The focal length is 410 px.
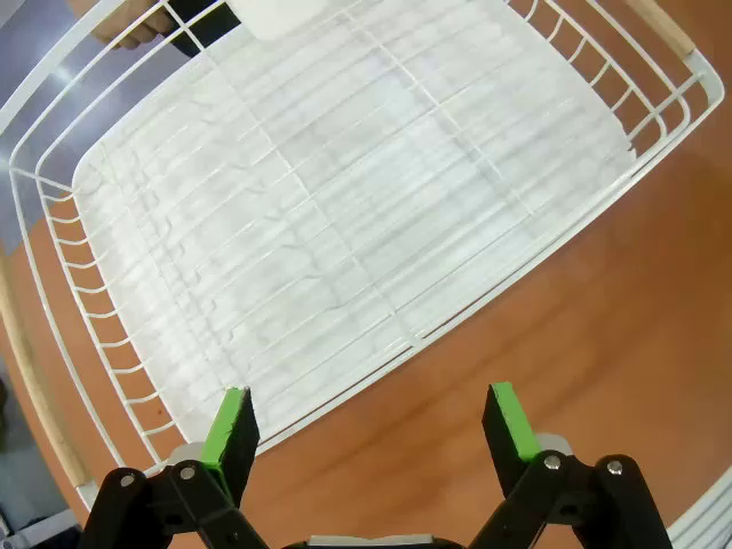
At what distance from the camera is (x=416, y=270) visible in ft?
0.950

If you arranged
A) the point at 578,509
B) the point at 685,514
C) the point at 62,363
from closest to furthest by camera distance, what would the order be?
the point at 578,509 → the point at 685,514 → the point at 62,363

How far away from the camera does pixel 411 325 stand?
0.286 meters

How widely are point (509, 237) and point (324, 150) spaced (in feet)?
0.503

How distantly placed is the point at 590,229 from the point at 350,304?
187 mm

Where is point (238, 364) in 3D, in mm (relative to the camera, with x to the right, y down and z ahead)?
(-95, 63, 300)

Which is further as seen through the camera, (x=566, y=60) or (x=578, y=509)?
(x=566, y=60)

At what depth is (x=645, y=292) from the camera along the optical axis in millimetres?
265

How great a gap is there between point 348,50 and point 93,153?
0.269 metres

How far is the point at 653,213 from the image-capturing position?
0.883 feet

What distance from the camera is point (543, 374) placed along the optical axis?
0.269 meters

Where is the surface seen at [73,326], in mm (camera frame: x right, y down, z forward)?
(-278, 43, 327)

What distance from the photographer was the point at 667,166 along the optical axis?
0.271m

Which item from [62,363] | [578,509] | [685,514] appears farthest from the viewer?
[62,363]

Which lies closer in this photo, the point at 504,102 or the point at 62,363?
the point at 504,102

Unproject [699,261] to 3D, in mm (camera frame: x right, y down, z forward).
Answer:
(273, -16, 260)

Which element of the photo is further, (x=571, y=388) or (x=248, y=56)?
(x=248, y=56)

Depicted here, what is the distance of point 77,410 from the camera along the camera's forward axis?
318 mm

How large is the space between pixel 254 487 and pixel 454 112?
1.080 ft

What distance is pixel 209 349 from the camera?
0.304 meters

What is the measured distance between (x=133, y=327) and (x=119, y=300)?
0.095 ft

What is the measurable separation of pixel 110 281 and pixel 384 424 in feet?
0.872

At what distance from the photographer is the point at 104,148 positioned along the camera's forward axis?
1.118ft
